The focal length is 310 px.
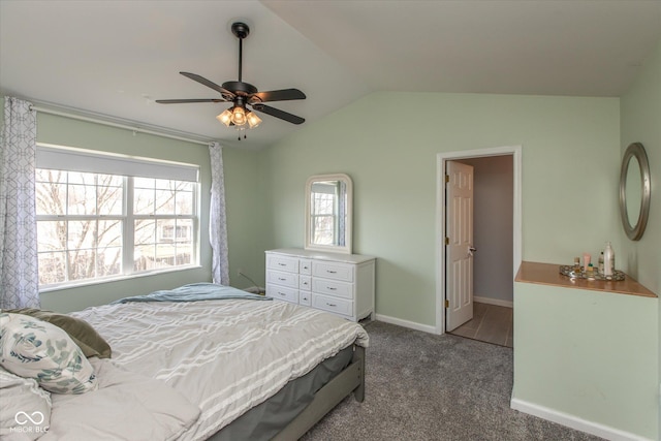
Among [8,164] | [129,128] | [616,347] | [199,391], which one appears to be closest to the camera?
[199,391]

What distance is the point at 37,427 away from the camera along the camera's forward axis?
995mm

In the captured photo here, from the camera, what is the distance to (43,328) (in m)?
1.24

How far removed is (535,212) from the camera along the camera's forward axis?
2.84 meters

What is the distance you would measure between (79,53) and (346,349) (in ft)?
9.70

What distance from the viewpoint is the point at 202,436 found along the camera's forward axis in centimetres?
121

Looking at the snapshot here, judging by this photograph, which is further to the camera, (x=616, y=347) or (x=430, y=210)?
(x=430, y=210)

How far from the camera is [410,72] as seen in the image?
9.44 feet

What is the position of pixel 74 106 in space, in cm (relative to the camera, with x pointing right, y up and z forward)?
(-252, 112, 308)

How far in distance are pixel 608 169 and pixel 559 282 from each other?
3.99 ft

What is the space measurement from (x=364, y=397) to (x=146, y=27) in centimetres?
303

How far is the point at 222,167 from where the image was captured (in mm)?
4496

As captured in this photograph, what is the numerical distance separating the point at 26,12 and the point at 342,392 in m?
3.13

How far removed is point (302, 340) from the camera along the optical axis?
1.83 meters

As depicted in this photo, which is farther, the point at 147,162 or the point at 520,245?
the point at 147,162

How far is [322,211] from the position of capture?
4336mm

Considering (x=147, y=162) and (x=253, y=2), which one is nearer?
(x=253, y=2)

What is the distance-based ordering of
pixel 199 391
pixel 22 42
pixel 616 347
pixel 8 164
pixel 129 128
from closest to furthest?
pixel 199 391 → pixel 616 347 → pixel 22 42 → pixel 8 164 → pixel 129 128

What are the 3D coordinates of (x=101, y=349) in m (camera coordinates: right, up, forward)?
(-1.15, -0.65, 1.57)

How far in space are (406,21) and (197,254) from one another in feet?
12.5

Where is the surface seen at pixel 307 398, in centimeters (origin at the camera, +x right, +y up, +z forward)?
(-13, -97, 171)

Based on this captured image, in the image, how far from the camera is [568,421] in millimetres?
1971

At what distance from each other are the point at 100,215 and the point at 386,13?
356cm
